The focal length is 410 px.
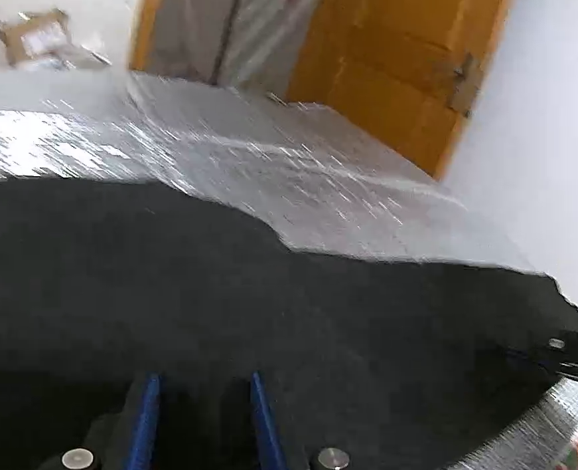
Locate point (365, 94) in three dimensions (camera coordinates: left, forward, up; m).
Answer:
(-0.303, 1.453, 0.524)

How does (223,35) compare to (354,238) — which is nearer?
(354,238)

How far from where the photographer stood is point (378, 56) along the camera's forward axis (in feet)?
4.56

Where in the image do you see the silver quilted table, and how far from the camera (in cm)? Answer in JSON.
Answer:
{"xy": [9, 133], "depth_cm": 30.2}

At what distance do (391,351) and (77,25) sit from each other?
1423 millimetres

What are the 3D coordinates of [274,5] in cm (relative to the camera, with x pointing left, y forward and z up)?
(1.8, 169.5, 106.9)

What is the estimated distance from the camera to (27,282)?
0.450ft

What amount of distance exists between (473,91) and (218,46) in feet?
3.75

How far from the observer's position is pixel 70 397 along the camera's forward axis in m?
0.11

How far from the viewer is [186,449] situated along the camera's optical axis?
0.388 ft

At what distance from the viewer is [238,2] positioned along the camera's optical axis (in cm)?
161.5

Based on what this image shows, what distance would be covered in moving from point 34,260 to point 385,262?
249 mm

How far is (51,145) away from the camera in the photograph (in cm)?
30.6

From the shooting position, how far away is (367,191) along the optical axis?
0.47 metres

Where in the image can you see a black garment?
(90, 286)

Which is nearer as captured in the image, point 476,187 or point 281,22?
point 476,187

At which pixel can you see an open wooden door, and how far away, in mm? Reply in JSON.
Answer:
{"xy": [421, 6], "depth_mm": 1188}

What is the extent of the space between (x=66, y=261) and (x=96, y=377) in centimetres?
6.0

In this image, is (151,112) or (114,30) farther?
(114,30)

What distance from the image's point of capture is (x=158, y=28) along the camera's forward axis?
1.51 meters
